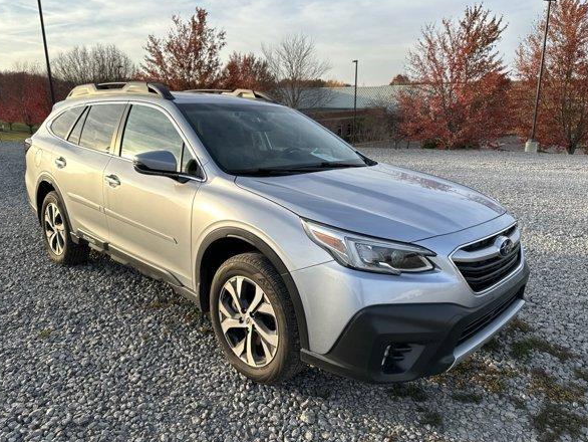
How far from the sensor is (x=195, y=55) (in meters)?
21.7

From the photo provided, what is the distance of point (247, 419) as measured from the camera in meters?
2.52

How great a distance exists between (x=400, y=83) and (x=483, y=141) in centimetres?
670

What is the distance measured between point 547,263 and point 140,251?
14.5 feet

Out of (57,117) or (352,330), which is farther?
(57,117)

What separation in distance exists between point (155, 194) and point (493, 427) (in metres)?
2.62

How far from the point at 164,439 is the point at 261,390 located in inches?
25.4

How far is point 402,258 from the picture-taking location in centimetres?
228

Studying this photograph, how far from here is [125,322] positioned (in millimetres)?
3590

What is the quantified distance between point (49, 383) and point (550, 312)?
3.92 m

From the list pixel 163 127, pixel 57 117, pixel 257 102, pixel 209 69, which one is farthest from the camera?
pixel 209 69

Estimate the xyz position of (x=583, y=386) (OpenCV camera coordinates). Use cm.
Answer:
(184, 105, 285)

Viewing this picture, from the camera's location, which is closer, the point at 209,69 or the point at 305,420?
the point at 305,420

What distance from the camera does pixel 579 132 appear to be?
22.7m

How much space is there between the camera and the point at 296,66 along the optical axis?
28565 millimetres

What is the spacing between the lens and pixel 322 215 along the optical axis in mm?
2413

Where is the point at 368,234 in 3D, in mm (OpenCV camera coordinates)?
(387, 70, 2303)

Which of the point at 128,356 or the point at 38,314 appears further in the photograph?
the point at 38,314

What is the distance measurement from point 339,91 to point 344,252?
148 ft

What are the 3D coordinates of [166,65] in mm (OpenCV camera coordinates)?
(-6251, -7578, 21656)

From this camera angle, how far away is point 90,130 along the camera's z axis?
4.21 m

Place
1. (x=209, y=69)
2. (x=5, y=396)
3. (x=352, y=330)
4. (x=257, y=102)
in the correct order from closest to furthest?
(x=352, y=330) → (x=5, y=396) → (x=257, y=102) → (x=209, y=69)

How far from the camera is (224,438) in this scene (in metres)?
2.38
